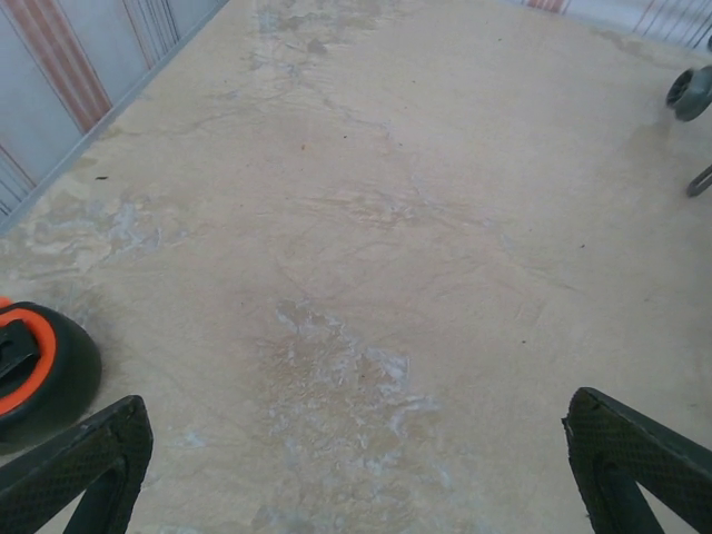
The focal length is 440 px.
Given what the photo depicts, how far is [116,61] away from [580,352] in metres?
0.38

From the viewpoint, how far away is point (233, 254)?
0.768 ft

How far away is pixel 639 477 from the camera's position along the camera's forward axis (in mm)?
73

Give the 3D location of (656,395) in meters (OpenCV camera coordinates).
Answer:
(0.148, 0.064, 0.208)

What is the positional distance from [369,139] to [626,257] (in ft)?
0.56

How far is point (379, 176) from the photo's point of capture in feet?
0.88

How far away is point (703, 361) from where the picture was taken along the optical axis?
0.22m

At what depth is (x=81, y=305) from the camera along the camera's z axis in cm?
21.4

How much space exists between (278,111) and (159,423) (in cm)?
20.4

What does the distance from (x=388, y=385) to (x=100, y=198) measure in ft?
0.63

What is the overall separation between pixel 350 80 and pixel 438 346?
0.671 ft

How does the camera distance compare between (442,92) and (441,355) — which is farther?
(442,92)

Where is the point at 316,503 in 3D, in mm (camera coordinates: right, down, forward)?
(-14, 98, 177)

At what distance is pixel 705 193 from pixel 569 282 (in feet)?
0.43

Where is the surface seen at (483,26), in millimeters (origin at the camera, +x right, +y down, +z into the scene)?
(111, -200, 360)

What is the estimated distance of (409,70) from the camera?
1.063 ft

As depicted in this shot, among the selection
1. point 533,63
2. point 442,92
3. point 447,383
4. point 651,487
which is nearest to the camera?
point 651,487

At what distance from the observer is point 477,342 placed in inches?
8.56

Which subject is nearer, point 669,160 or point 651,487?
point 651,487

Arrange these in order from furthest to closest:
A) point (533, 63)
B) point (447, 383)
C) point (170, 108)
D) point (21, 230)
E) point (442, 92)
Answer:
point (533, 63) > point (442, 92) > point (170, 108) > point (21, 230) > point (447, 383)

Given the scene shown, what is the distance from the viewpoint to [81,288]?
219 mm

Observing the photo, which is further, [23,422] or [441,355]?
[441,355]

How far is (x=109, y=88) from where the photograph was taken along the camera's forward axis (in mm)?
336
